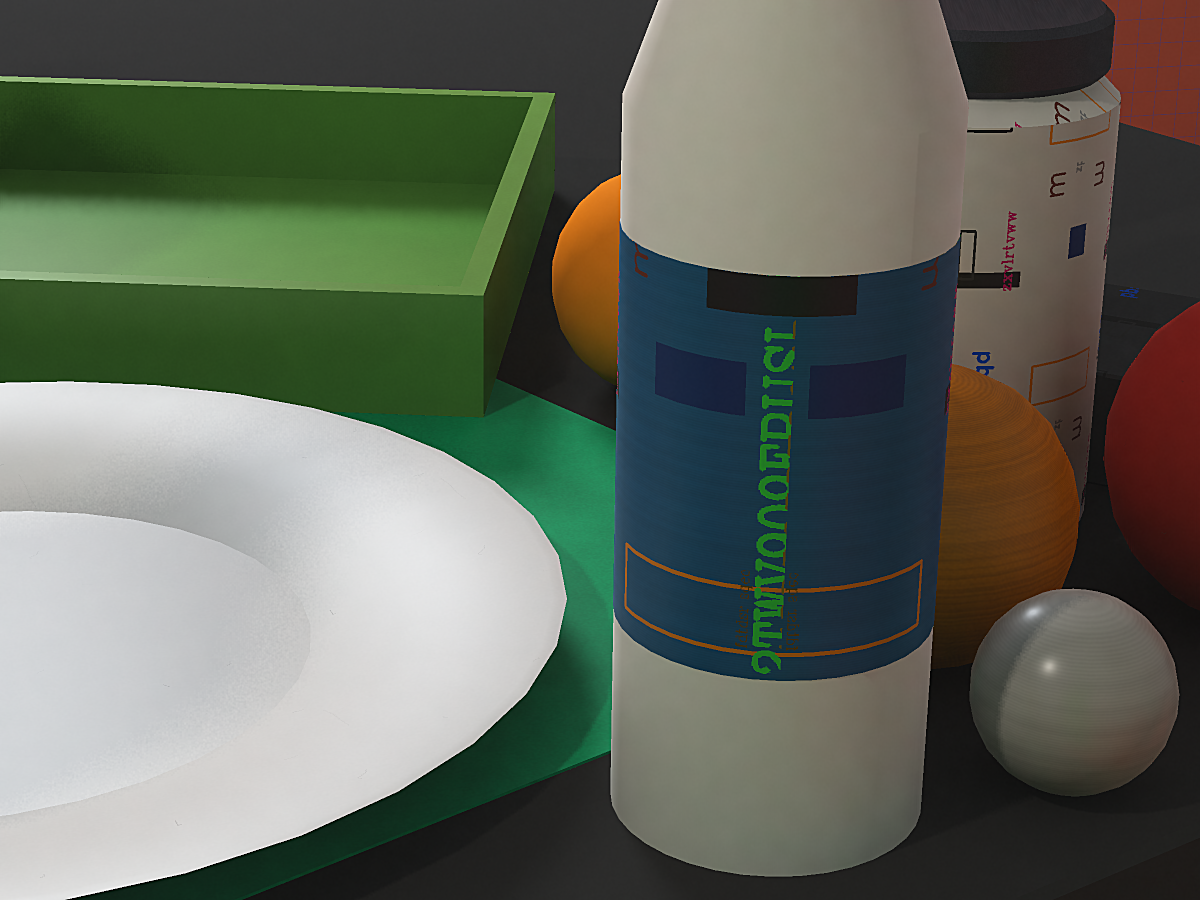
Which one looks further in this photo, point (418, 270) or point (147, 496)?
point (418, 270)

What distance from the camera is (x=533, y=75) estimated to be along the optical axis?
1.045m

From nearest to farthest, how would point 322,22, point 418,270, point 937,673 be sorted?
point 937,673
point 418,270
point 322,22

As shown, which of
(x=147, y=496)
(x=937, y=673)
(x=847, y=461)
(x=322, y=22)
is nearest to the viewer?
(x=847, y=461)

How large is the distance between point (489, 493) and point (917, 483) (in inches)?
6.34

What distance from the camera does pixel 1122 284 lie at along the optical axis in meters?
0.798

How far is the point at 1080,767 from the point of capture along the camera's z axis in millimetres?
480

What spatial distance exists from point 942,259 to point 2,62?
697mm

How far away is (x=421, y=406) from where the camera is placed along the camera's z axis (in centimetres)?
68.2

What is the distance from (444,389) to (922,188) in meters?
0.270

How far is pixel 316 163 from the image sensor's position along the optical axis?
0.882 metres

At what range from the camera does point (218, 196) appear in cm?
86.2

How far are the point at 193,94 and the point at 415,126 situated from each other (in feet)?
0.252

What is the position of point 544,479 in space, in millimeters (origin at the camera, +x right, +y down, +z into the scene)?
(-14, 7, 642)

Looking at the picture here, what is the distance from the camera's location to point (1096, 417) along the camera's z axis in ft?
2.096

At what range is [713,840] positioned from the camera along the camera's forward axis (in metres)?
0.468

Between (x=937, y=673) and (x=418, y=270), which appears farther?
(x=418, y=270)

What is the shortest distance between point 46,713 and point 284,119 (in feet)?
1.308

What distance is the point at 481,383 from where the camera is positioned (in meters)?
0.678

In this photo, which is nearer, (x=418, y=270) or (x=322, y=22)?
(x=418, y=270)

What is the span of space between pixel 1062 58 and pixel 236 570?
8.46 inches

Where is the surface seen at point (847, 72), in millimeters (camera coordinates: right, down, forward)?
(40, -62, 418)

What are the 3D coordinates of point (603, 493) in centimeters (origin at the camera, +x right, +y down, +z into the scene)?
(0.1, 1.1, 63.4)
